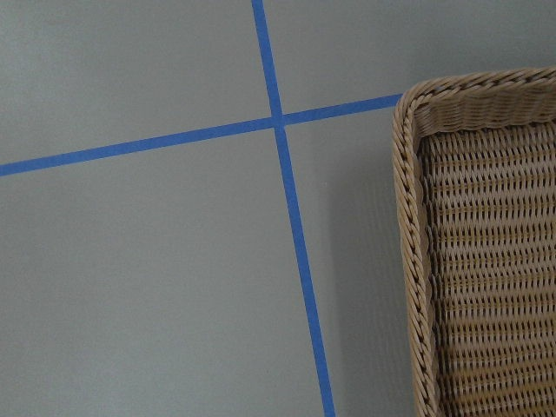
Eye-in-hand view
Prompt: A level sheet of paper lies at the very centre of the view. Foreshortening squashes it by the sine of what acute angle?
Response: 88°

